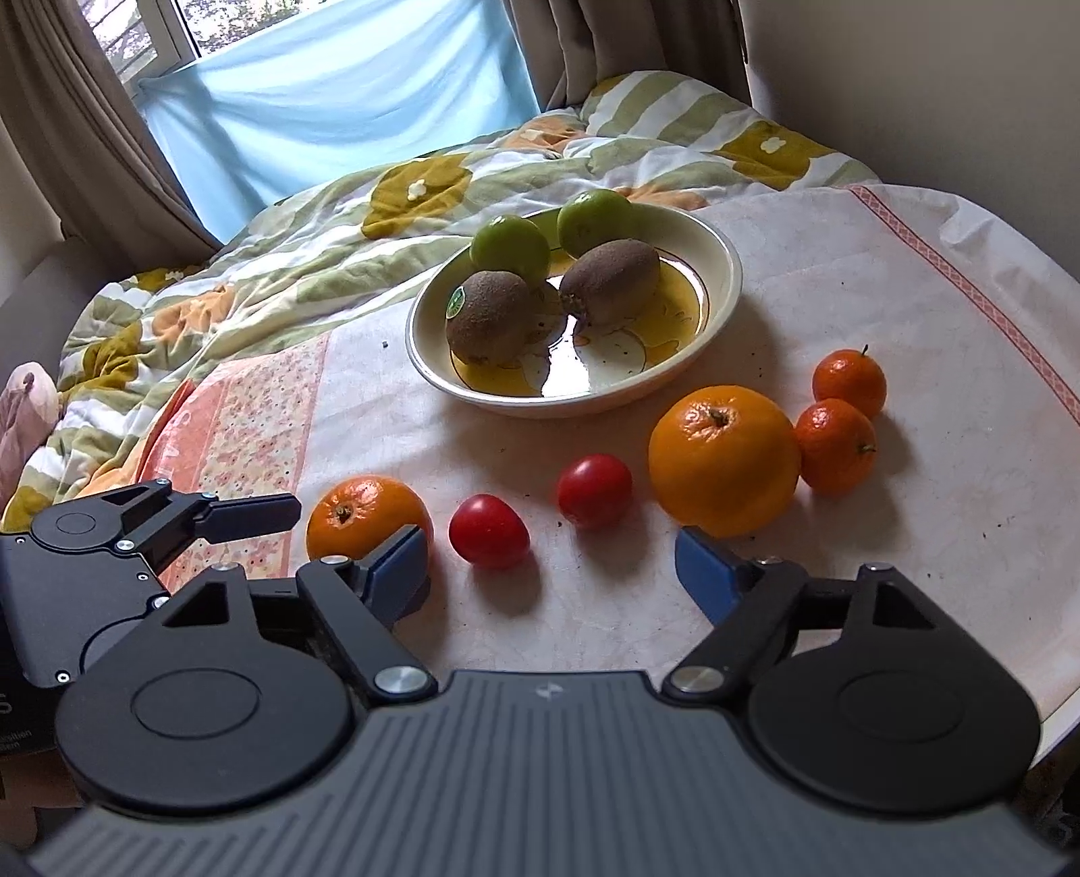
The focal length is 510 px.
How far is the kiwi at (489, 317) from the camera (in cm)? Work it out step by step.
Actual size ≈ 5.0 cm
Opposite edges: (446, 315), (535, 320)
Size in the image = sqrt((535 - 446)^2 + (320 - 315)^2) = 89 px
Distance from the camera = focal length * actual size / size in the image = 510 * 5.0 / 89 = 28.7 cm
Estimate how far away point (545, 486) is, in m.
0.238
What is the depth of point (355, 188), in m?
1.021
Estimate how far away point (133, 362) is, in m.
0.824
